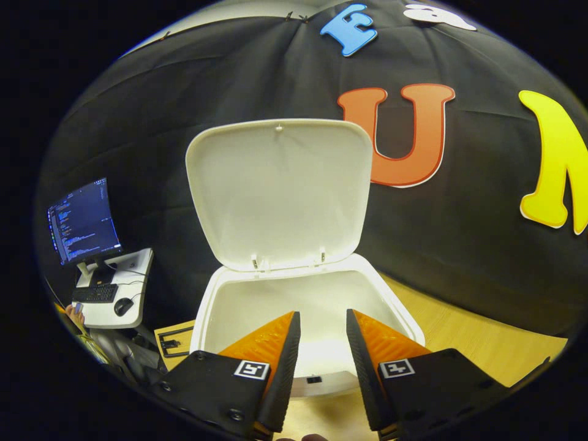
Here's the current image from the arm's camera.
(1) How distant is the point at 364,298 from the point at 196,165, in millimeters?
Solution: 271
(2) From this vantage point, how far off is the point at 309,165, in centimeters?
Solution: 18.1
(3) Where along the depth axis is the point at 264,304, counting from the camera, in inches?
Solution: 10.3
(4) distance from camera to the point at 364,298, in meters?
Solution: 0.237
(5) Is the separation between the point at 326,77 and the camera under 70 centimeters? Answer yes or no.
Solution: Yes.
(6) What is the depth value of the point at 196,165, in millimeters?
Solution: 163
